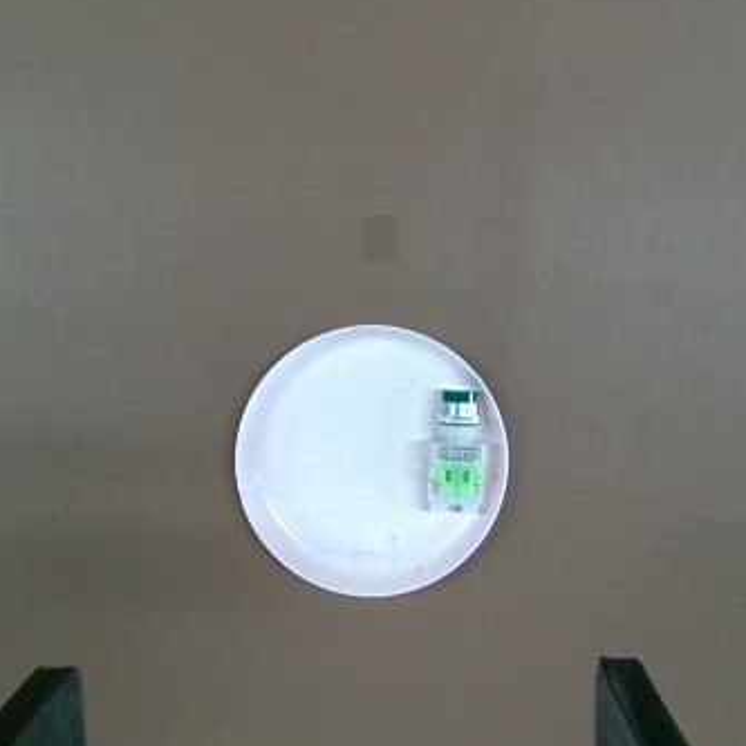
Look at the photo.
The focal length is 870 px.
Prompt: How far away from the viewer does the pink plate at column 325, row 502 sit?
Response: 0.603m

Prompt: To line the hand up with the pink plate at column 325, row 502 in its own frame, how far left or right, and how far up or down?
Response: 0.041m left / 0.080m down

